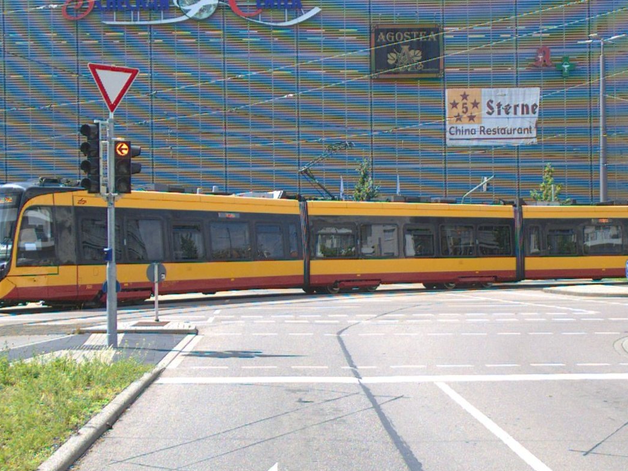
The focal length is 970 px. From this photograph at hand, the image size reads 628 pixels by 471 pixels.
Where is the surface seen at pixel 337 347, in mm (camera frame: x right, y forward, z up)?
(399, 16293, -1798)

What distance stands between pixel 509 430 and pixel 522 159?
64.7 m

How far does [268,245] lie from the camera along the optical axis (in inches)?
1478

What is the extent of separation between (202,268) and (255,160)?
41.0 meters

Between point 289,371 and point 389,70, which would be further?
point 389,70

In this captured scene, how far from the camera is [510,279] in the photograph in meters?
41.1

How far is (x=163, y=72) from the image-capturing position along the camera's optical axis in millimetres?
71844

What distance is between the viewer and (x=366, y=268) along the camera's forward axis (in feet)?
122

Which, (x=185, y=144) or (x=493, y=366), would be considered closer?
(x=493, y=366)

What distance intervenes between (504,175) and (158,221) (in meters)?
45.8

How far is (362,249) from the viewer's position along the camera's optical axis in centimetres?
3724

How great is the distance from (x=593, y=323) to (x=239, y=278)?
46.6 feet

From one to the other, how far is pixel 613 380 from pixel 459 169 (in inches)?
2367

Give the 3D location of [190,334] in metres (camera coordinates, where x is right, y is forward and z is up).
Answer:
(-2.32, 18.34, -1.78)

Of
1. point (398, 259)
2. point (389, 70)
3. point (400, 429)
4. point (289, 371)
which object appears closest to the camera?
point (400, 429)

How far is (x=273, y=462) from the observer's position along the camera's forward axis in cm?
724

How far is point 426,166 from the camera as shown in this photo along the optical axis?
235 feet

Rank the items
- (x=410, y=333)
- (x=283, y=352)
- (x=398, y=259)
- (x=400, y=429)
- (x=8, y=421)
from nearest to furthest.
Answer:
(x=8, y=421) < (x=400, y=429) < (x=283, y=352) < (x=410, y=333) < (x=398, y=259)

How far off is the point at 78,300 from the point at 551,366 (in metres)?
17.0

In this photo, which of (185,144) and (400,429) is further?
(185,144)

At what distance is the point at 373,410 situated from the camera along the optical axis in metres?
9.94

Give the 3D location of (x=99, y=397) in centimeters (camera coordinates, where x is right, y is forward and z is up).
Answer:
(-215, 978, -155)

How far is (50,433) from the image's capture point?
761 cm
